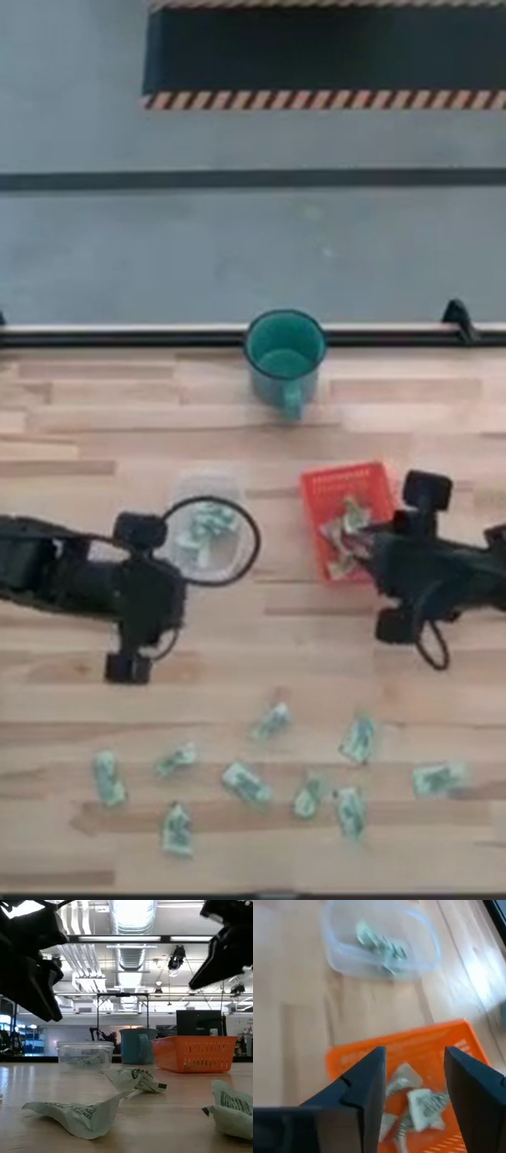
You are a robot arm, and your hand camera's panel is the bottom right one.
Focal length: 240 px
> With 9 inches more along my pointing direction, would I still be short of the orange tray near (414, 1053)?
no
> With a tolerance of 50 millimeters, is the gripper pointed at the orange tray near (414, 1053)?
no
